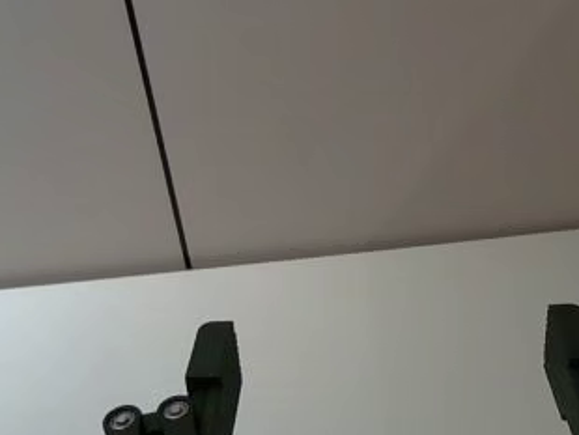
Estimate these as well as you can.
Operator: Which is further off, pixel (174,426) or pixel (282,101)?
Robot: pixel (282,101)
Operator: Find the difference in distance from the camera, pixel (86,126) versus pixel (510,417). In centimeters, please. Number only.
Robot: 8.4
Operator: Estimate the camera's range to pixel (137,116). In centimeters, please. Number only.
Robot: 51.2
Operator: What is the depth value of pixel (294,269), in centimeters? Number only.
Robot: 56.2
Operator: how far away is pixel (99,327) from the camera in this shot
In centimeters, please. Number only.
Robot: 53.5
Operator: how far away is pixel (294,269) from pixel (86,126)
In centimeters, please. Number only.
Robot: 18.0
